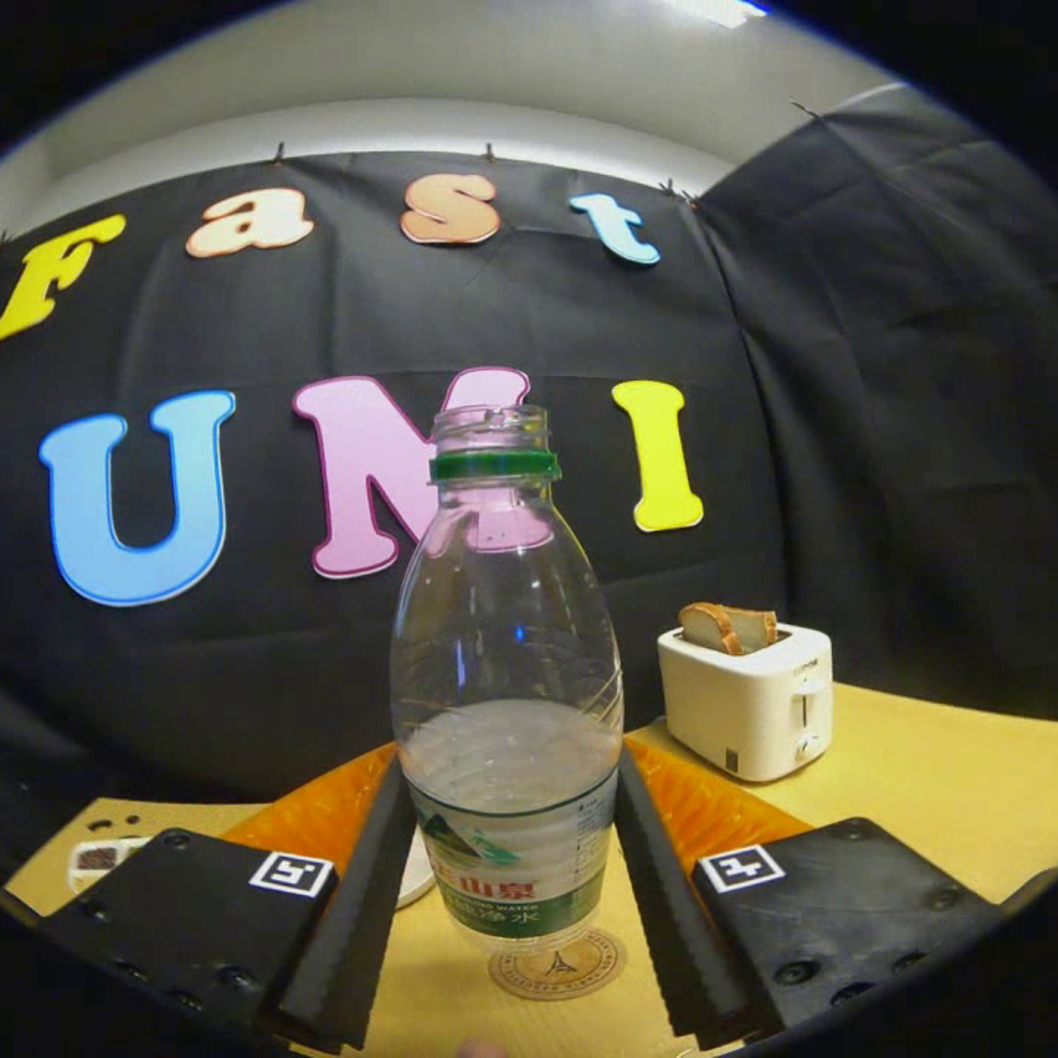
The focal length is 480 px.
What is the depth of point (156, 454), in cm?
49.8
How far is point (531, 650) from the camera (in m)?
0.101
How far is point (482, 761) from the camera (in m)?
0.098
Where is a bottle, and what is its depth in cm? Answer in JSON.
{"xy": [507, 689], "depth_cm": 10.0}
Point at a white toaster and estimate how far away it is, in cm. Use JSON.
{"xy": [747, 700], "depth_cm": 39.2}
